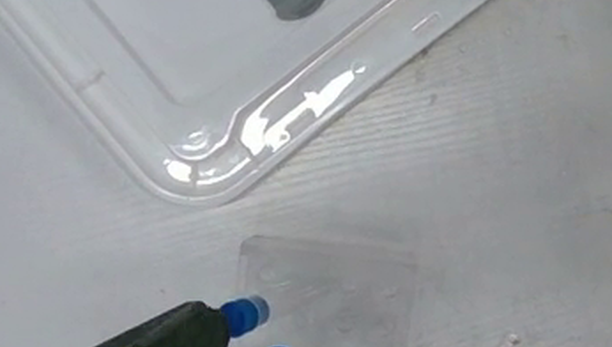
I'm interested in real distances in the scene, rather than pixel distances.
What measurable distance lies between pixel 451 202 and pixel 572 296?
75 mm

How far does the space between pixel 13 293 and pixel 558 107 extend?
0.868 ft

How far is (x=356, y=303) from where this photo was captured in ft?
1.19

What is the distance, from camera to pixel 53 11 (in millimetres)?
370

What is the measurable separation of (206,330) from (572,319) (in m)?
0.26

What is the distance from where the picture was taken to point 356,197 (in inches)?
14.30

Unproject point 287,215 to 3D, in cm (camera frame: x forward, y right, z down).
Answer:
(36.6, -0.7, 2.0)

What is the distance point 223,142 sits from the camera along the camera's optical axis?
1.195 feet

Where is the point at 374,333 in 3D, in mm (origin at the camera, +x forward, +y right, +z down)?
(363, 33, 76)

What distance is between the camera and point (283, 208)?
1.201 feet

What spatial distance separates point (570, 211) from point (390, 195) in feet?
0.29

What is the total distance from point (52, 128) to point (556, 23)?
235 millimetres

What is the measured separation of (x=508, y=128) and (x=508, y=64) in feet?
0.10

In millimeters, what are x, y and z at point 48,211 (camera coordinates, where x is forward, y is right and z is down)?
(374, -112, 18)

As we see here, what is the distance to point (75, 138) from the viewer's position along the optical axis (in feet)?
1.22

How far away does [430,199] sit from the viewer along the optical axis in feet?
1.18

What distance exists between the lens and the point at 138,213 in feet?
1.22

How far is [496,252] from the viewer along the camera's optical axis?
14.08 inches
